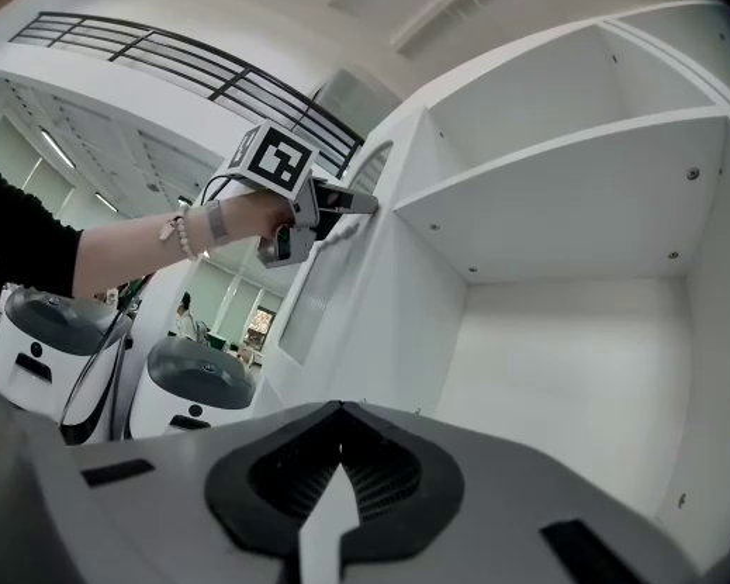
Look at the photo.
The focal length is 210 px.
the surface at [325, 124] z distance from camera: 203.6 cm
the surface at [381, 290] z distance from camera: 28.0 cm
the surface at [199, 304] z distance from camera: 430.5 cm
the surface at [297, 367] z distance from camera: 29.2 cm
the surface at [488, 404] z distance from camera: 29.6 cm
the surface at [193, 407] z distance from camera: 58.7 cm
